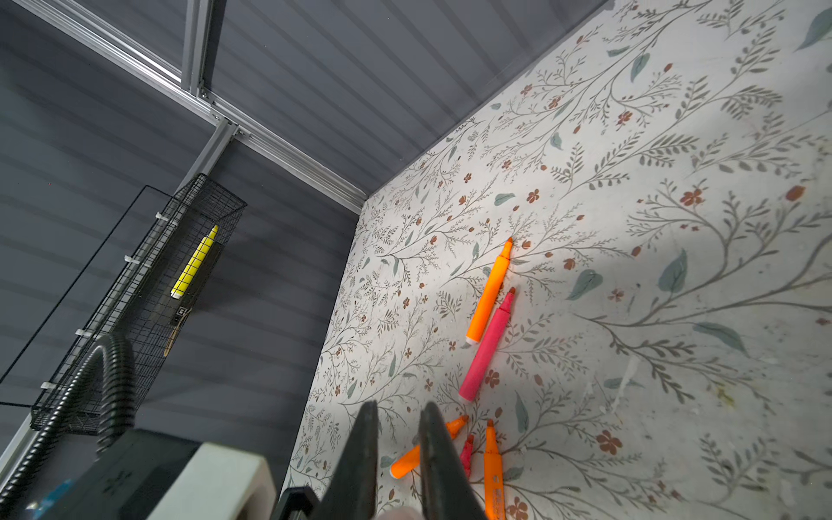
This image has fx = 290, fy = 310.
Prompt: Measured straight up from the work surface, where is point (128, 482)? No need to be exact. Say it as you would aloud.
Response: two hundred fifty-six millimetres

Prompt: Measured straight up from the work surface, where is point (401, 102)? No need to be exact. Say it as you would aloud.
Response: ninety-four millimetres

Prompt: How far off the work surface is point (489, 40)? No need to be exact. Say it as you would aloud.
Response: fifty-seven millimetres

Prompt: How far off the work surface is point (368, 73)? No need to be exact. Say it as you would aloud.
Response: one hundred seventy-five millimetres

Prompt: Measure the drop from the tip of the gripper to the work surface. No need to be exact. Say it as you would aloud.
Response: one hundred ninety-five millimetres

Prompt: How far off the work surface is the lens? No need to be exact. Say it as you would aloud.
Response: two hundred sixty-one millimetres

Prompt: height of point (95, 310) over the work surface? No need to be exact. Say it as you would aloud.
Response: three hundred eighty-two millimetres

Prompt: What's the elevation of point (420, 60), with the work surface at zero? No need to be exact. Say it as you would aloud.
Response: one hundred eighteen millimetres

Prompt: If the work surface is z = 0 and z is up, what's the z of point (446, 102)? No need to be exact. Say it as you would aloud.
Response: thirty millimetres

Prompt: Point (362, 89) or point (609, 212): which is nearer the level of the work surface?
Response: point (609, 212)

